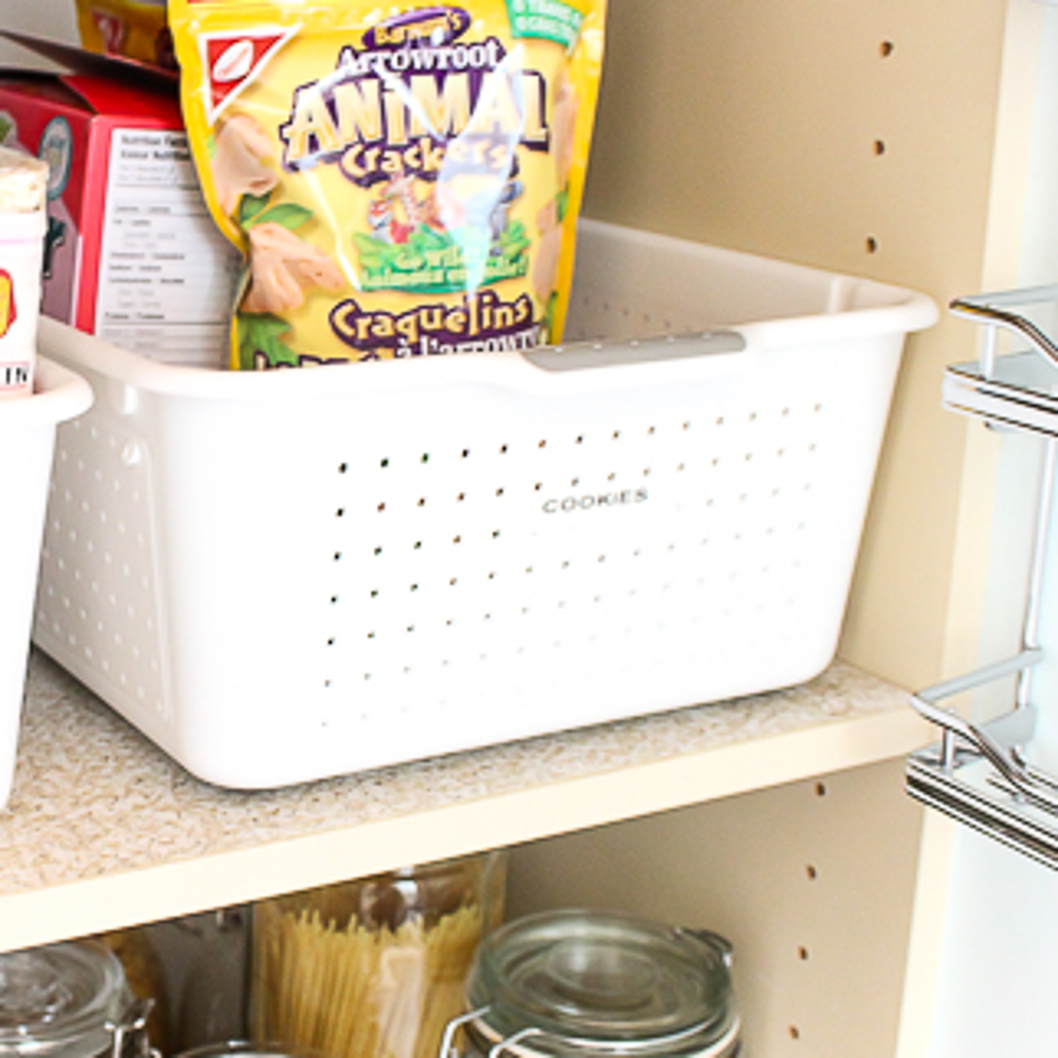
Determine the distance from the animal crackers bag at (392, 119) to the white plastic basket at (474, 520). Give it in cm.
around 18.2 cm
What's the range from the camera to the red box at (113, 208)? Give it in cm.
around 113.9 cm
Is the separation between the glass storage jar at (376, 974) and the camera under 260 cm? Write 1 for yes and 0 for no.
1
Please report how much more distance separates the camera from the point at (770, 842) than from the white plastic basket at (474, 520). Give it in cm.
around 16.9 cm
